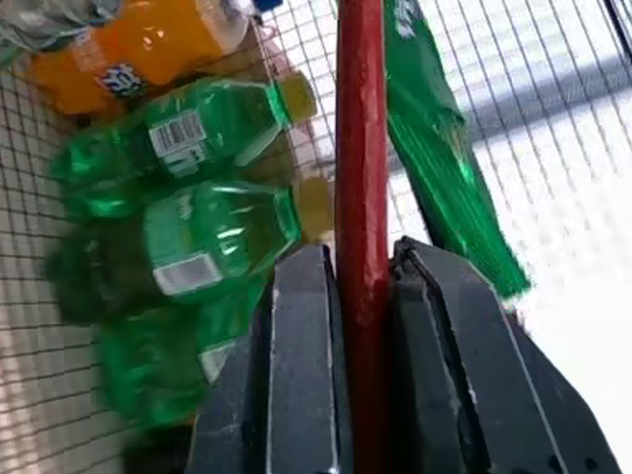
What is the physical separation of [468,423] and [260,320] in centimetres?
2.6

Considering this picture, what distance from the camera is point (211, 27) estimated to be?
14.67 inches

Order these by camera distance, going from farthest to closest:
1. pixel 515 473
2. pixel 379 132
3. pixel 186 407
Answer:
pixel 186 407
pixel 379 132
pixel 515 473

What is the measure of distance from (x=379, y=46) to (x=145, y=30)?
0.307 m

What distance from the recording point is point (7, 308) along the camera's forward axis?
12.33 inches

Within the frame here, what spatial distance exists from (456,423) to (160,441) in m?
0.337

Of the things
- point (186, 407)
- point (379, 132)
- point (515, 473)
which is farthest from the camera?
point (186, 407)

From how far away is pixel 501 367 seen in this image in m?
0.068

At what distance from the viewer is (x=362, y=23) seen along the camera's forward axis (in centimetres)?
10.3

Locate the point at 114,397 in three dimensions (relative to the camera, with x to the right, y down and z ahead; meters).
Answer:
(-0.111, 0.088, 0.358)

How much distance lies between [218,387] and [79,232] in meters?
0.327

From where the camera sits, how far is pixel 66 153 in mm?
385

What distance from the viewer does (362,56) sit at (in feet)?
0.324

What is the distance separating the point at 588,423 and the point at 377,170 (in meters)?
0.039

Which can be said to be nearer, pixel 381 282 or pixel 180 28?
pixel 381 282

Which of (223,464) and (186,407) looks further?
(186,407)

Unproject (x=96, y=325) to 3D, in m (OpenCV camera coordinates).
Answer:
(-0.123, 0.049, 0.361)

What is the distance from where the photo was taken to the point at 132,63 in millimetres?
374

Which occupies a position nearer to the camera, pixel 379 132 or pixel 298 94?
pixel 379 132

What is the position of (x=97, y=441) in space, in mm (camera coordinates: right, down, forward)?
(-117, 110, 350)

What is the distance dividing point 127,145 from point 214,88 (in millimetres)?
61

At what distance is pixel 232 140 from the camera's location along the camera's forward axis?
369 mm

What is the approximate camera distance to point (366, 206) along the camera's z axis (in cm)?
8.4
